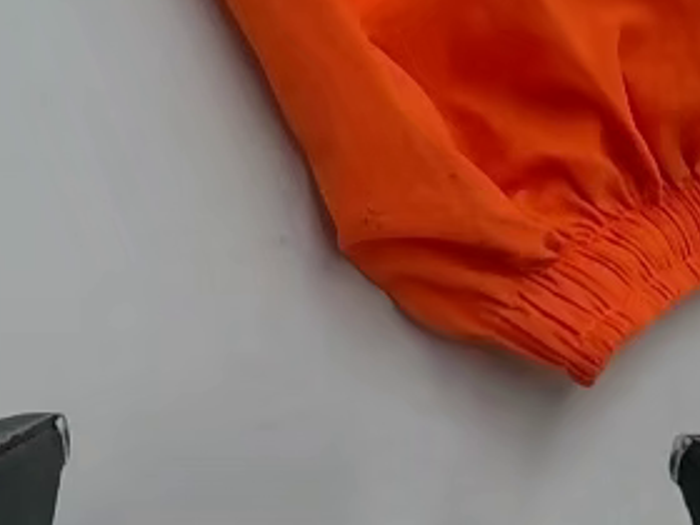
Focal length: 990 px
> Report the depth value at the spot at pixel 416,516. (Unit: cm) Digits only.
20
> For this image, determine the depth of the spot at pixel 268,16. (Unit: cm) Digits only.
22
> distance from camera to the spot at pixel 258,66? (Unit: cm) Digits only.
24
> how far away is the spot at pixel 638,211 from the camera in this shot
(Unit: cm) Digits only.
23
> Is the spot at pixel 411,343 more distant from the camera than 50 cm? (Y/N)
N.
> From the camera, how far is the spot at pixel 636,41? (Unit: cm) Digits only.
23
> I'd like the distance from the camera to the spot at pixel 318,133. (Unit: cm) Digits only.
21
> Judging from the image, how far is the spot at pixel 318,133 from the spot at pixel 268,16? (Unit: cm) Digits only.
3
